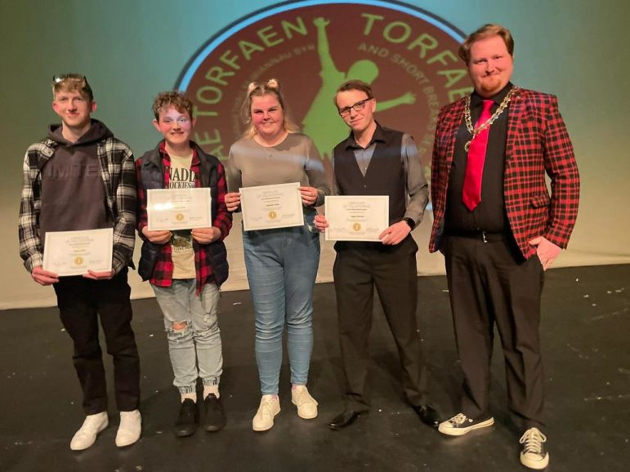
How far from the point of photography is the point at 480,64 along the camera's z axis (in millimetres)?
1630

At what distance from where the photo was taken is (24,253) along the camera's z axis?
184 centimetres

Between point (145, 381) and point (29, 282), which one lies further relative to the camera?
point (29, 282)

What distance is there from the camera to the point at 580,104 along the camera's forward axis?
4074mm

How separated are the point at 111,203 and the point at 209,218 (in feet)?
1.28

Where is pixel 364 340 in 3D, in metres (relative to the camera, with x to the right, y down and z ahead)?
(0.21, 0.45, 2.04)

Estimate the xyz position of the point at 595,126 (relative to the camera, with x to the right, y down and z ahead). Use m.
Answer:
(2.48, -0.96, 4.12)

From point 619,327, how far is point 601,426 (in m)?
1.20

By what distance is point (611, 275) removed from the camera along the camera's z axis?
13.1 ft

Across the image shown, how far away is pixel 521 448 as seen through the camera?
1826mm

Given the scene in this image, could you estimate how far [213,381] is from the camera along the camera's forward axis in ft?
7.23

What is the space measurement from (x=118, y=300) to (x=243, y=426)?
79cm

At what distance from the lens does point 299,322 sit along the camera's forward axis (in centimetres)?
209

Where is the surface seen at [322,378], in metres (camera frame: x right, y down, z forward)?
(0.04, 0.77, 2.51)

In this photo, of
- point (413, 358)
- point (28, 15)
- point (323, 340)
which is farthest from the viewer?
point (28, 15)

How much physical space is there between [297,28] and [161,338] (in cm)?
266

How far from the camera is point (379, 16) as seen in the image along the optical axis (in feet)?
12.7

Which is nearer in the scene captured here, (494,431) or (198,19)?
(494,431)

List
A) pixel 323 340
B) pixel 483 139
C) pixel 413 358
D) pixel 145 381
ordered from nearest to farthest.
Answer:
1. pixel 483 139
2. pixel 413 358
3. pixel 145 381
4. pixel 323 340

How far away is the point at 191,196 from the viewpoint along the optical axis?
74.8 inches

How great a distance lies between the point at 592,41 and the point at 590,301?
2232 mm

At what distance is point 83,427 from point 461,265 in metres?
1.76

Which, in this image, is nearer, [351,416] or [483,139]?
[483,139]
